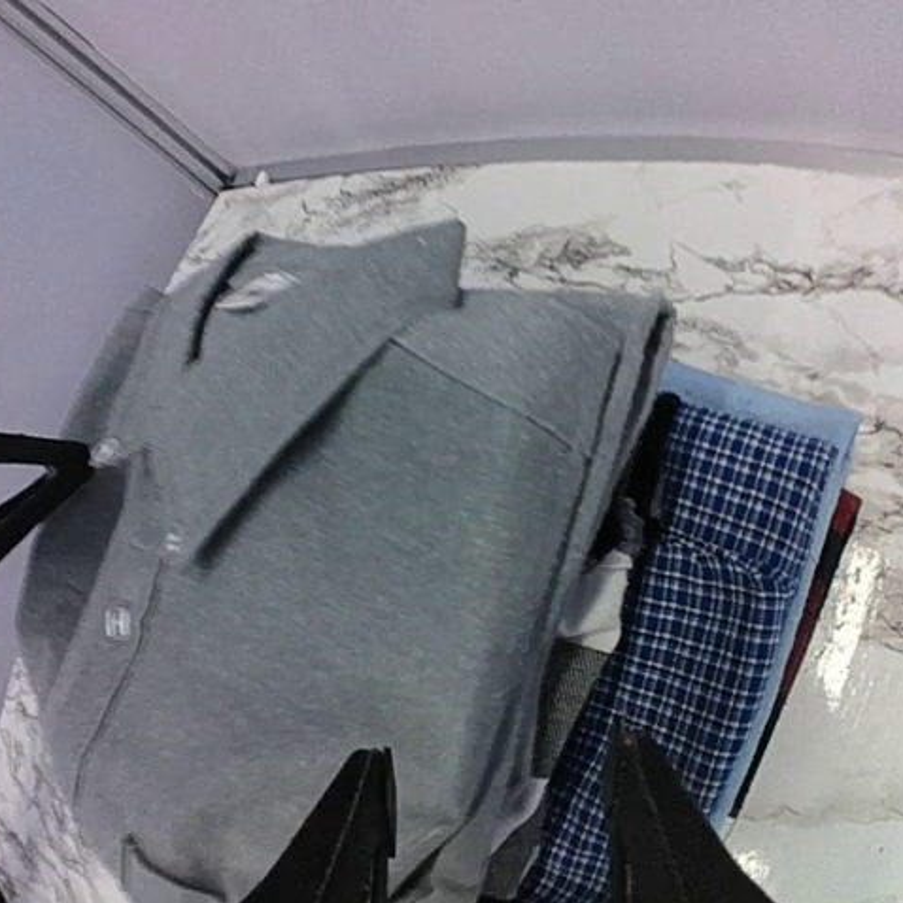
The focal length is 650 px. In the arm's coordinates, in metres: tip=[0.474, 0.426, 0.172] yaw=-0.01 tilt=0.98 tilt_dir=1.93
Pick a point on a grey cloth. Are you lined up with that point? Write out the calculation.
Grey cloth: pixel (316, 558)
Where the gripper would land if it went straight down: (681, 739)
Offset right in the picture ≈ -0.052 m
Offset up in the picture ≈ 0.047 m
Picture right, in the arm's axes = (cos(yaw), sin(yaw)) = (cos(-0.01), sin(-0.01)) = (1.000, -0.010)
Picture up, in the arm's axes = (-sin(yaw), cos(yaw)) = (0.010, 1.000)
Move = offset right · picture right + offset up · picture up = -0.052 · (1.000, -0.010) + 0.047 · (0.010, 1.000) = (-0.052, 0.048) m
Goal = tip + move = (0.474, 0.426) + (-0.052, 0.048) = (0.422, 0.474) m
Distance to move = √((-0.052)² + 0.048²) = 0.071 m
Lined up (within 0.02 m)? 0.071 ≥ 0.02, so no
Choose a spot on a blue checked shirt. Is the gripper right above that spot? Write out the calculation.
Blue checked shirt: pixel (690, 665)
Where the gripper would land if it went straight down: (681, 739)
Offset right in the picture ≈ 0.018 m
Offset up in the picture ≈ 0.023 m
Picture right, in the arm's axes = (cos(yaw), sin(yaw)) = (cos(-0.01), sin(-0.01)) = (1.000, -0.010)
Picture up, in the arm's axes = (-sin(yaw), cos(yaw)) = (0.010, 1.000)
Move = offset right · picture right + offset up · picture up = 0.018 · (1.000, -0.010) + 0.023 · (0.010, 1.000) = (0.018, 0.023) m
Goal = tip + move = (0.474, 0.426) + (0.018, 0.023) = (0.492, 0.449) m
Distance to move = √(0.018² + 0.023²) = 0.029 m
Lined up (within 0.02 m)? 0.029 ≥ 0.02, so no
